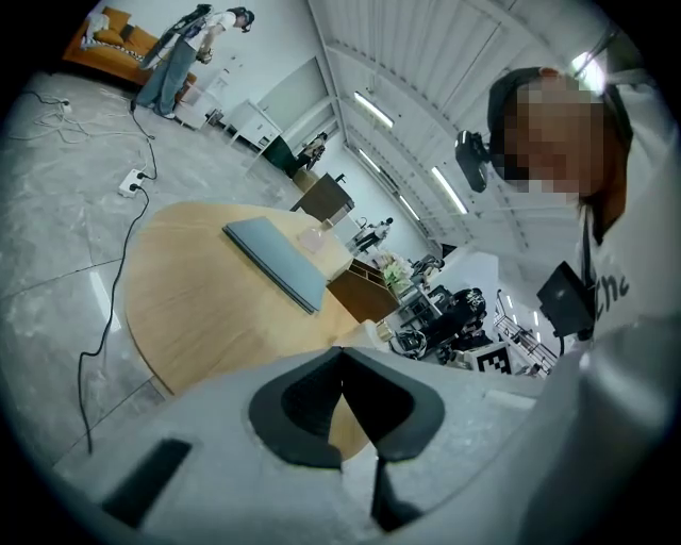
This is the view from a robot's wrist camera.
Of the spot at (445, 159) and the spot at (317, 167), which is a longer way from the camera?
The spot at (317, 167).
Check if the spot at (332, 196) is closer to camera than the spot at (270, 282). Write 1 for yes and 0 for no.
0
Kindly provide the distance between the spot at (317, 167) and the spot at (445, 159).
4.00 m.
How far away from the viewer does the spot at (425, 293) sit?
3.36 m.
What's the camera depth reading for the spot at (371, 152)?
4.71 m.
If I'm looking through this camera, how far away is the spot at (402, 194)?
4.85 m.
Estimate the true distance between the spot at (332, 196) and the spot at (425, 293).
2.87 m.
